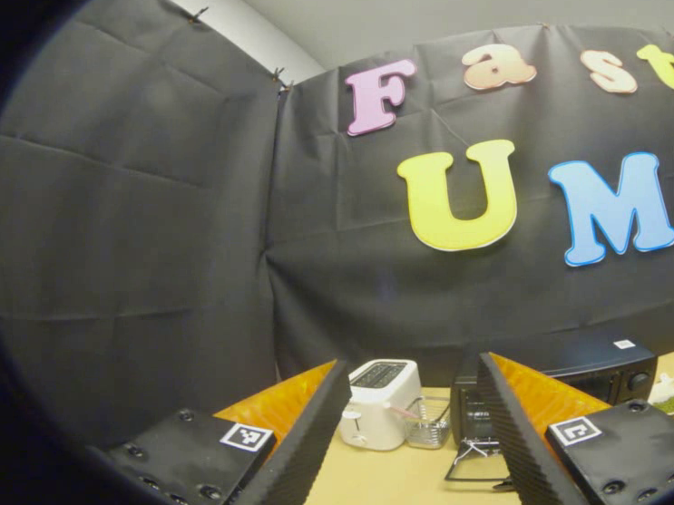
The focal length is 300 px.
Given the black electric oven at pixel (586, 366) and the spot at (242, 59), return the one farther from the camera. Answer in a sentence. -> As for the black electric oven at pixel (586, 366) and the spot at (242, 59), the farther away is the spot at (242, 59).
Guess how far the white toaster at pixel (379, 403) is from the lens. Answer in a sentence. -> The camera sees the white toaster at pixel (379, 403) at a depth of 0.449 metres.
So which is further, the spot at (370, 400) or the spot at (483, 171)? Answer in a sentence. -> Of the spot at (370, 400) and the spot at (483, 171), the one sitting further away is the spot at (483, 171).
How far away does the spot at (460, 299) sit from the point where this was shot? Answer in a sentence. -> From where the picture was taken, the spot at (460, 299) is about 0.704 metres away.
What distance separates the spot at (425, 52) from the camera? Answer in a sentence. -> The depth of the spot at (425, 52) is 0.910 metres.
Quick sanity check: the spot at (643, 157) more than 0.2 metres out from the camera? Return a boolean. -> true
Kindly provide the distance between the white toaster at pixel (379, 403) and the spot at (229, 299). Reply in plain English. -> Straight-line distance, the white toaster at pixel (379, 403) to the spot at (229, 299): 0.595 metres.
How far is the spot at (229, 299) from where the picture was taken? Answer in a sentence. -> Along the camera's viewing axis, the spot at (229, 299) is 0.868 metres out.
